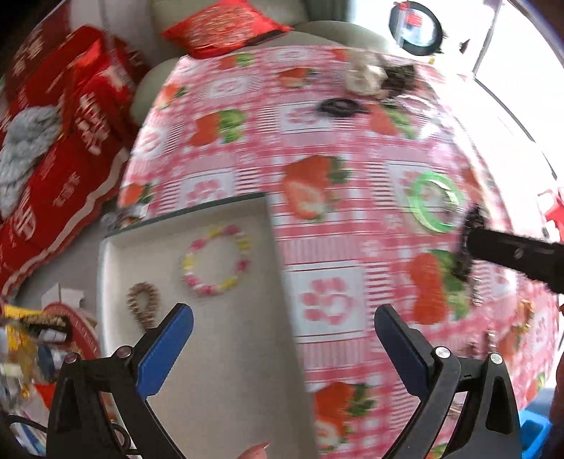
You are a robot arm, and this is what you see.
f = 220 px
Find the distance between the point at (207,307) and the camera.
0.206 m

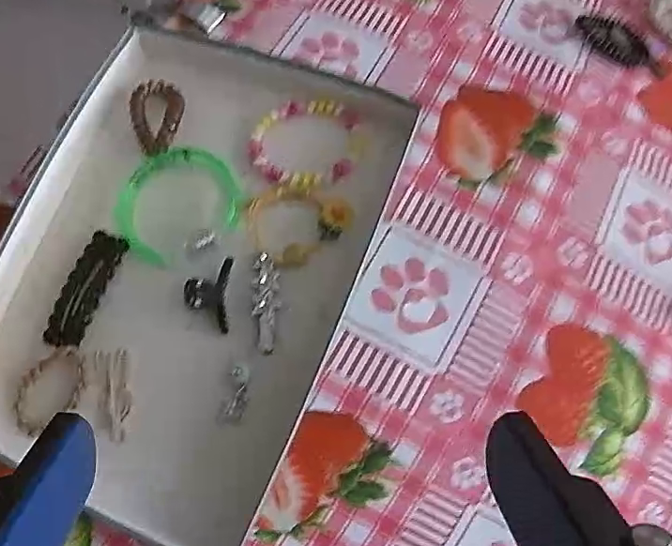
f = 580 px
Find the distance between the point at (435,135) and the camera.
0.369 m

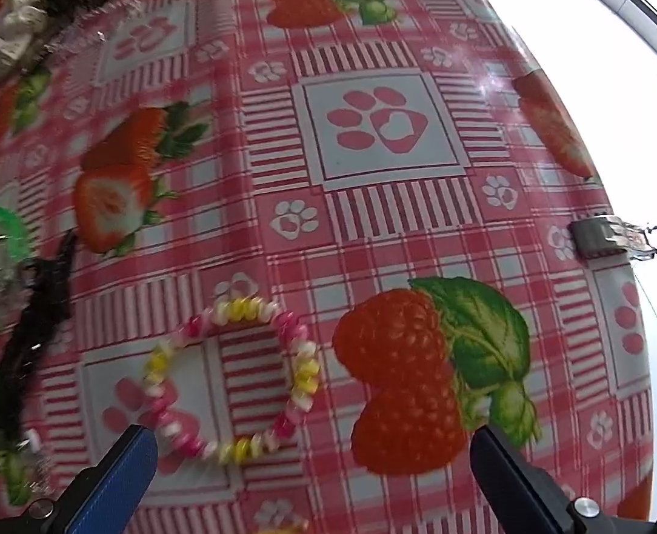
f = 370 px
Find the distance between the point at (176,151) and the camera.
0.171 m

